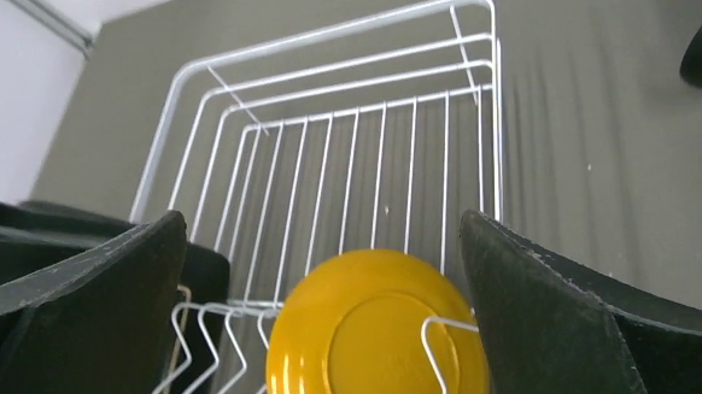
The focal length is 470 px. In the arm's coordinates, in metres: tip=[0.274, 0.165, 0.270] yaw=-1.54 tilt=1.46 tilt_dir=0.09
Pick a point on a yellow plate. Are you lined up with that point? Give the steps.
Yellow plate: pixel (351, 378)
Going straight down, the gripper lands at: (488, 355)
Error right in the picture: about -0.062 m
Error up in the picture: about -0.023 m
Picture right, in the arm's axes = (cos(yaw), sin(yaw)) = (cos(-1.54), sin(-1.54)) = (0.031, -1.000)
Picture up, in the arm's axes = (-sin(yaw), cos(yaw)) = (1.000, 0.031)
Move = error right * picture right + error up * picture up = -0.062 * (0.031, -1.000) + (-0.023) * (1.000, 0.031) = (-0.025, 0.061) m
New position = tip + move = (0.274, 0.165) + (-0.025, 0.061) = (0.249, 0.226) m
Length of the move = sqrt((-0.025)^2 + 0.061^2) = 0.066 m
Lined up (within 0.02 m)? 0.066 >= 0.02, so no
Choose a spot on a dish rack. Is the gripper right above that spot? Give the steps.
Dish rack: pixel (308, 150)
Going straight down, the gripper lands at: (488, 355)
Error right in the picture: about -0.148 m
Error up in the picture: about 0.216 m
Picture right, in the arm's axes = (cos(yaw), sin(yaw)) = (cos(-1.54), sin(-1.54)) = (0.031, -1.000)
Picture up, in the arm's axes = (-sin(yaw), cos(yaw)) = (1.000, 0.031)
Move = error right * picture right + error up * picture up = -0.148 * (0.031, -1.000) + 0.216 * (1.000, 0.031) = (0.211, 0.155) m
New position = tip + move = (0.274, 0.165) + (0.211, 0.155) = (0.485, 0.320) m
Length of the move = sqrt(0.211^2 + 0.155^2) = 0.262 m
Lined up (within 0.02 m)? 0.262 >= 0.02, so no
